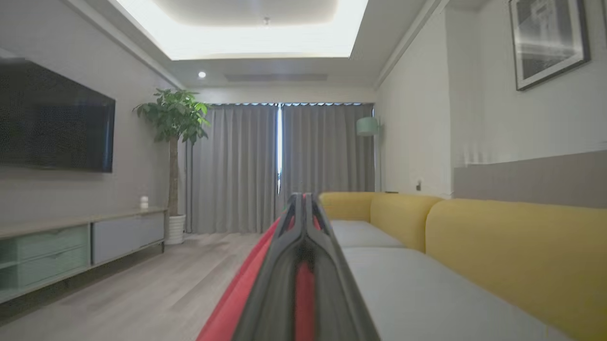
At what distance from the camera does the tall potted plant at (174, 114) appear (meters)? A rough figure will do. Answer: 2.8
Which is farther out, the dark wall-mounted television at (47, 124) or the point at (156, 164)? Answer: point at (156, 164)
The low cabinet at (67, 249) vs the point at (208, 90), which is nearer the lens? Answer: low cabinet at (67, 249)
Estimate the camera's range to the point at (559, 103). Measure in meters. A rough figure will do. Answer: 1.2
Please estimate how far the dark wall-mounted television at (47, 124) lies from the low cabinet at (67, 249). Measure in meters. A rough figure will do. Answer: 0.9
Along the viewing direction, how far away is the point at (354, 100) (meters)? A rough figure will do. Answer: 3.6
